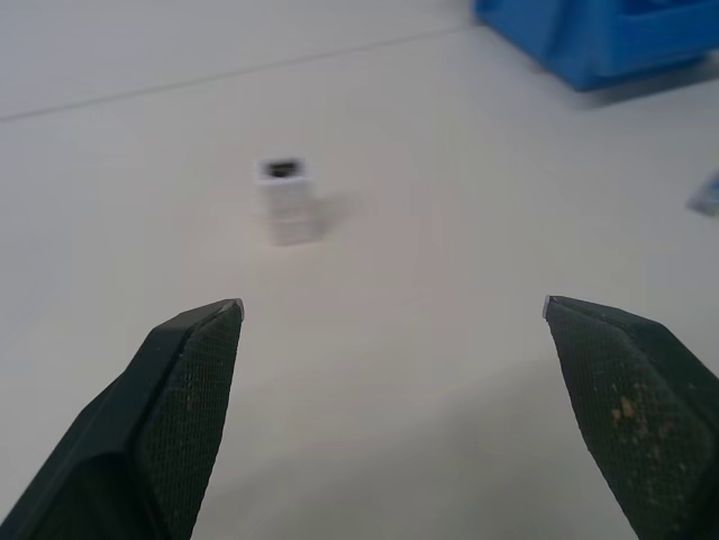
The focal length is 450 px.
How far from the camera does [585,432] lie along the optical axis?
84mm

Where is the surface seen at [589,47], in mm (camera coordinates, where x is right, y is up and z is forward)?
(132, 129, 252)

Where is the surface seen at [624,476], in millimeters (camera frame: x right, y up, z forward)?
(43, -34, 72)

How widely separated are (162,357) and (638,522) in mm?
79

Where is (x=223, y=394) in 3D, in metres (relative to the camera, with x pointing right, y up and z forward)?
(-0.027, -0.024, 0.087)

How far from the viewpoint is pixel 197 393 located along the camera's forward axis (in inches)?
2.89

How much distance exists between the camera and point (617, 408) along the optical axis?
0.241 feet

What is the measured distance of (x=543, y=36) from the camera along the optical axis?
0.278m

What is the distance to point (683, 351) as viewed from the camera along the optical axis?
6.7cm

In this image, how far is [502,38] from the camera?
33.6 centimetres

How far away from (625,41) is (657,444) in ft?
0.847

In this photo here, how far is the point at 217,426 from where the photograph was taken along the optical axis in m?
0.083

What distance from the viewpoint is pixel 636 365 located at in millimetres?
69

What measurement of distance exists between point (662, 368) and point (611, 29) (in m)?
0.246

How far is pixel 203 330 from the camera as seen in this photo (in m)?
0.079
